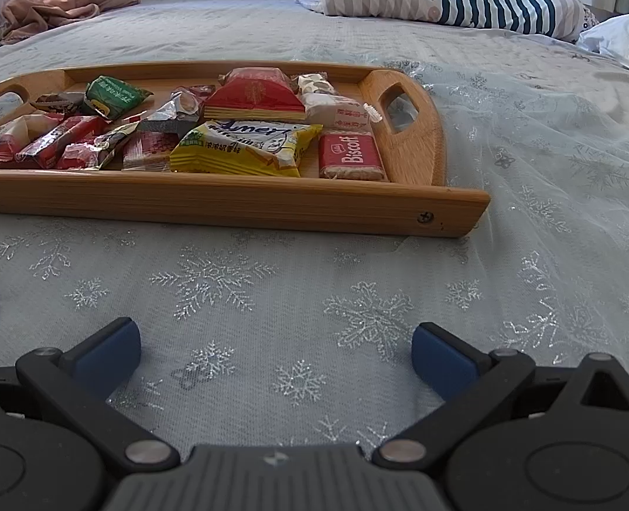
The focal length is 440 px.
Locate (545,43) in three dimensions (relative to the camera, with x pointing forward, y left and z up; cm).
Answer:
(93.9, -62.5, 53.9)

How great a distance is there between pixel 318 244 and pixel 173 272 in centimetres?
6.6

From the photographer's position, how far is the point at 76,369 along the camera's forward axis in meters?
0.088

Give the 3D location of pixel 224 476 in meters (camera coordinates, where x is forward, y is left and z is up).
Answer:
(0.051, 0.011, -0.029)

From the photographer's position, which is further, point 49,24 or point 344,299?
point 49,24

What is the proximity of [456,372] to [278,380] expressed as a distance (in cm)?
6.0

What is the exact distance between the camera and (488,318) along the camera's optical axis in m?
0.164

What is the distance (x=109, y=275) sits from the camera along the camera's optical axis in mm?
174

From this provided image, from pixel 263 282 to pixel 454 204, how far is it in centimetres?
9.5

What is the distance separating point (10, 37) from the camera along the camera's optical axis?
0.770 meters

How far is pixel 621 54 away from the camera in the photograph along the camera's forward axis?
861 millimetres

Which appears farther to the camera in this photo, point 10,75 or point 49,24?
point 49,24

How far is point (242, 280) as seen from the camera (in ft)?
0.584

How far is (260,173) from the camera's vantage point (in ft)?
0.707

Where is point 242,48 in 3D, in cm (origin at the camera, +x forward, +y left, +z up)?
(55.2, 9.7, 28.5)

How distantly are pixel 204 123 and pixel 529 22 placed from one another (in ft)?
3.876

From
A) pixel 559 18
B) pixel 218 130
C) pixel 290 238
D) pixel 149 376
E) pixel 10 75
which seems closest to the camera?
pixel 149 376

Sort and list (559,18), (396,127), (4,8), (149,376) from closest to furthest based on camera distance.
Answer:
(149,376)
(396,127)
(4,8)
(559,18)

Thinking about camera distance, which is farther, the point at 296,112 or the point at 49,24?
the point at 49,24

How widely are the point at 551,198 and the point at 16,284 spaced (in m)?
0.285

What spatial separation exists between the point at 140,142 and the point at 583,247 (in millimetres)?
260

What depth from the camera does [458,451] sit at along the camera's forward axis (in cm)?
5.7

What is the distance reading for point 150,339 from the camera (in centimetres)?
14.8
